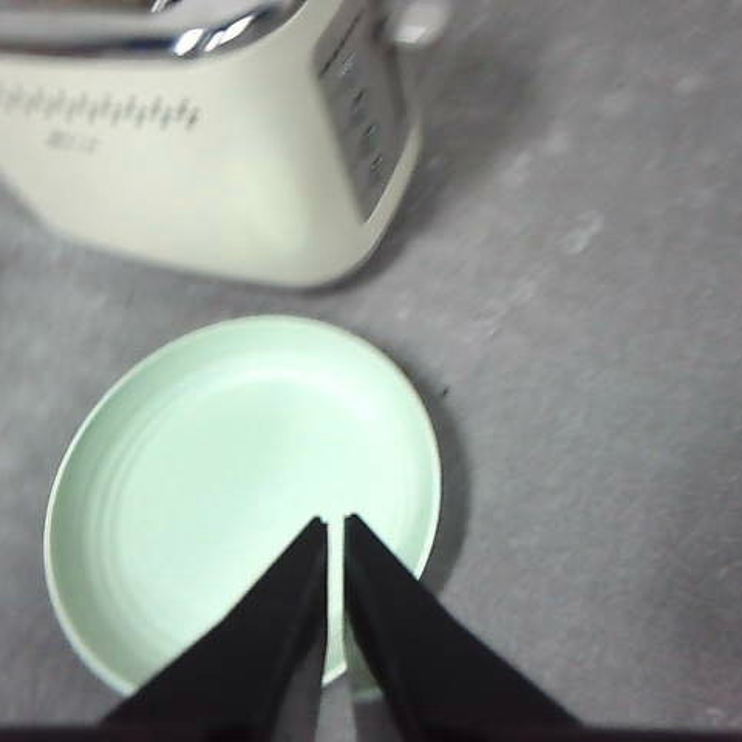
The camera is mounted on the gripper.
end effector lateral offset to the plate @ [237, 478]: Left by 5.0 cm.
estimated depth of the plate @ [237, 478]: 36.4 cm.
